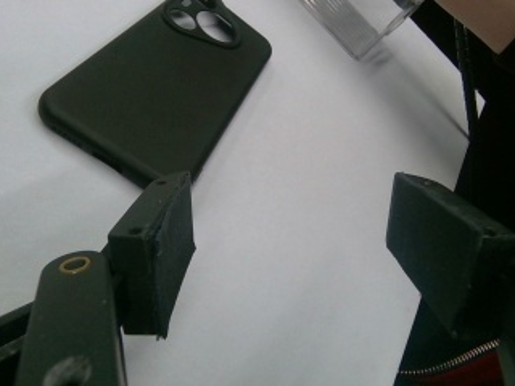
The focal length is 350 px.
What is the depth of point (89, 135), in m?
0.156
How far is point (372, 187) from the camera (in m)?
0.267
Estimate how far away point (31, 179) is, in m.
0.144
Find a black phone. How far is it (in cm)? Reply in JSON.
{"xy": [144, 105], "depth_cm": 17.8}
